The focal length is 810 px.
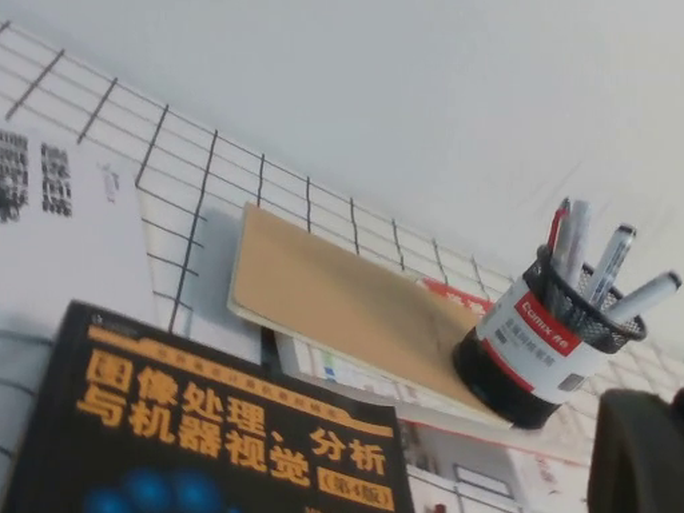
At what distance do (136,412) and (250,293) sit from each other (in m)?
0.160

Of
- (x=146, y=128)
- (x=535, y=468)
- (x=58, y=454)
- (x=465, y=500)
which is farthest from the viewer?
(x=146, y=128)

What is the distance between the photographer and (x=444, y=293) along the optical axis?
2.312 ft

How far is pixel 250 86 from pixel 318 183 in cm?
11.5

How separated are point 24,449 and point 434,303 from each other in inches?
15.32

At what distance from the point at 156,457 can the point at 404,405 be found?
0.209 metres

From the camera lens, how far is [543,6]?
0.709 metres

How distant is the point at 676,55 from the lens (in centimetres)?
72.9

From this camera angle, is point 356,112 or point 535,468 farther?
point 356,112

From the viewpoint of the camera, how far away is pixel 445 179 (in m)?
0.788

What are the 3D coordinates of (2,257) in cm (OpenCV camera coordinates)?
(-19.3, 0.1, 47.2)

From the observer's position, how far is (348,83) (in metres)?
0.743

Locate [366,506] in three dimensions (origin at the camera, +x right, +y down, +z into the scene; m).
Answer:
(0.012, 0.125, 0.402)

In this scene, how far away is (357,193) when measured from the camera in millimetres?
795

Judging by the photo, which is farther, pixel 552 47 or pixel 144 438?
pixel 552 47

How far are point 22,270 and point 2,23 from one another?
0.345 metres

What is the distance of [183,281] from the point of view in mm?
552

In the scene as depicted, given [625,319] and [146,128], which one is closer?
[625,319]

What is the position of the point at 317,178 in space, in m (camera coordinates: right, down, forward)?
(-0.024, -0.076, 0.791)

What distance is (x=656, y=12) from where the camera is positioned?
711mm

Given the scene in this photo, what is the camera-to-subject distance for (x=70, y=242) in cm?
51.5

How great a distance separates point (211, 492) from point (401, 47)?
0.480 m

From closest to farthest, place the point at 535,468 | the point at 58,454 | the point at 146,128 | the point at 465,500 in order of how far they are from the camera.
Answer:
1. the point at 58,454
2. the point at 465,500
3. the point at 535,468
4. the point at 146,128
